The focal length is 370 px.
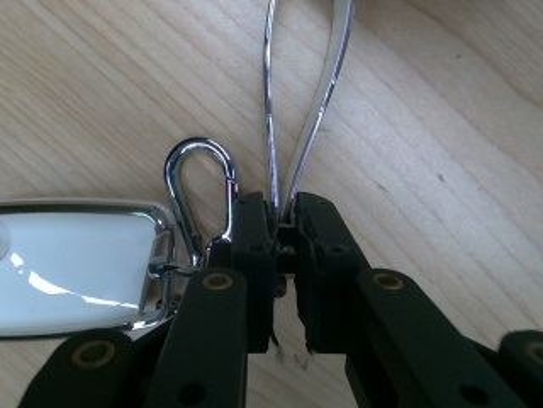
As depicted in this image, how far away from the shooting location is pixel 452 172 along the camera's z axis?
0.11 m

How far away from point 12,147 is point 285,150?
3.30 inches

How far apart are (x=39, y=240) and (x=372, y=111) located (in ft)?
0.31

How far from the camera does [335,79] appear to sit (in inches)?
4.26

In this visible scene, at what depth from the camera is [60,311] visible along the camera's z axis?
0.290 ft

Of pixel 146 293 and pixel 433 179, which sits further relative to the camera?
pixel 433 179

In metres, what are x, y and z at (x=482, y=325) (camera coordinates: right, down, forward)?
(0.065, 0.037, 0.117)

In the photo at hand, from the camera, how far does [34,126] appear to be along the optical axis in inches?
4.24

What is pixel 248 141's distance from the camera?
4.31 inches

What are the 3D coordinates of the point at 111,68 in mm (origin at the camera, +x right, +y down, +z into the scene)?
(-48, -40, 106)

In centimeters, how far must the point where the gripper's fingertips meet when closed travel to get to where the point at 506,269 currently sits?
7.0

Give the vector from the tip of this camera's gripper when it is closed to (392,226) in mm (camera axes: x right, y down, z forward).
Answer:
(34, 0, 0)

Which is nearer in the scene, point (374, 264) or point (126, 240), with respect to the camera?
point (126, 240)

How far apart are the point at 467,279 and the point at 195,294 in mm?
88

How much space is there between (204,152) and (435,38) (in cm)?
7.4

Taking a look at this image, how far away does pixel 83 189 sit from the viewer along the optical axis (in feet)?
0.36

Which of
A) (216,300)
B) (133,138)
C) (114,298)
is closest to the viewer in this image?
(216,300)

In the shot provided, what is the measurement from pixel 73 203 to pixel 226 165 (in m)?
0.04

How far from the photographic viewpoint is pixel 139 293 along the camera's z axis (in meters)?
0.09

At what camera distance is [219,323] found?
0.06m

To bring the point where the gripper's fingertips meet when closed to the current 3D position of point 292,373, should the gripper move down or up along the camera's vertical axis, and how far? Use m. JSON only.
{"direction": "down", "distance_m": 0.047}

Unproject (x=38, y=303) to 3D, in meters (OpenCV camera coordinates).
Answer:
(-0.058, 0.025, 0.088)

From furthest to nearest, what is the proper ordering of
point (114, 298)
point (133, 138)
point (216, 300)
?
point (133, 138) → point (114, 298) → point (216, 300)

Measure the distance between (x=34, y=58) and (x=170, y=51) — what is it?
41mm

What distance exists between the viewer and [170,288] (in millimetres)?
89

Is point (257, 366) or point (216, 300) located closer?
point (216, 300)

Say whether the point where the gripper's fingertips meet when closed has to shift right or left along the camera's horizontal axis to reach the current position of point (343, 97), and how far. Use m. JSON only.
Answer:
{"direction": "right", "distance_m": 0.019}
